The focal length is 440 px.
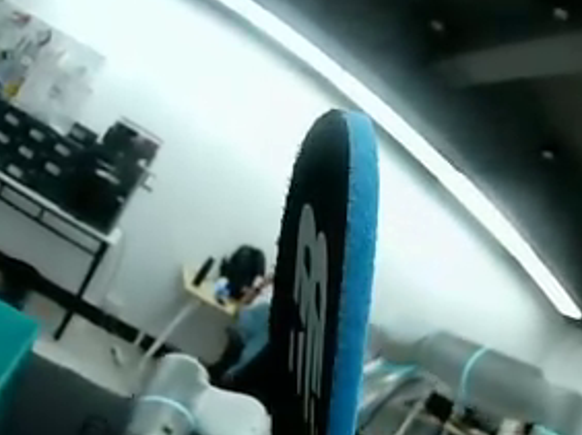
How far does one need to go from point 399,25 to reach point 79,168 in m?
2.454

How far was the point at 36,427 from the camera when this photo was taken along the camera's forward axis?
586 millimetres

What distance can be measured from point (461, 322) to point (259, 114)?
8.757 ft

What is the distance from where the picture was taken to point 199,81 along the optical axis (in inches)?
119.37

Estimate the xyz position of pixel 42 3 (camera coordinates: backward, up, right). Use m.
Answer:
(-2.642, 1.746, -1.875)

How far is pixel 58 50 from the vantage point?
2705mm

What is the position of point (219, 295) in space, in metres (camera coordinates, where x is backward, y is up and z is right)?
(-2.882, -0.517, -0.483)

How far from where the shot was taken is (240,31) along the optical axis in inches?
121.65

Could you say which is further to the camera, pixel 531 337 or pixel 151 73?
pixel 531 337

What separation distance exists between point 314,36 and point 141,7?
1.309m

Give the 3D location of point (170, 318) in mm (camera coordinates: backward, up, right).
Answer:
(-3134, -728, -918)

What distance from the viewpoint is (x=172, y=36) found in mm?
2948

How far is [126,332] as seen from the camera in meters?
3.032

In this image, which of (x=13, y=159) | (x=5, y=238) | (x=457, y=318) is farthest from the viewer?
(x=457, y=318)

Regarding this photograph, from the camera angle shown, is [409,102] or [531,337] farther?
[531,337]

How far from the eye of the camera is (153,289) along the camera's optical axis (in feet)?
10.103

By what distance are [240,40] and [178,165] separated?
1047 mm

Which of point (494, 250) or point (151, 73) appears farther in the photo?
point (494, 250)

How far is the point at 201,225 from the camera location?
313.2cm

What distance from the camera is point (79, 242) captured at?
289.3 cm

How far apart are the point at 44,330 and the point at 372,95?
2664 millimetres

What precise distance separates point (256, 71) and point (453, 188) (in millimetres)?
1783

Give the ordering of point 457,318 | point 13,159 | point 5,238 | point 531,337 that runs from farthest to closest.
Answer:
1. point 531,337
2. point 457,318
3. point 5,238
4. point 13,159
